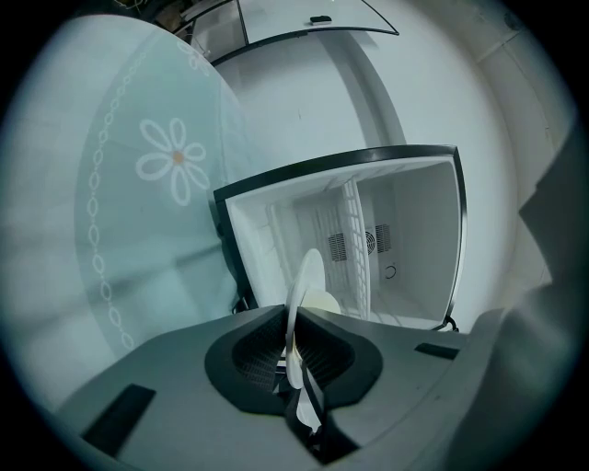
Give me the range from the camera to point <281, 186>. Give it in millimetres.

188 mm

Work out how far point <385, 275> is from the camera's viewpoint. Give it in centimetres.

39.9 cm

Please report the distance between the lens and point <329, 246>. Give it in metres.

0.402 m

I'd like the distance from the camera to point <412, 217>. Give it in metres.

0.291 m

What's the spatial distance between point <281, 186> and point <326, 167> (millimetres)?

67 mm

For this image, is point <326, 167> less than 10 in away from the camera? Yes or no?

yes

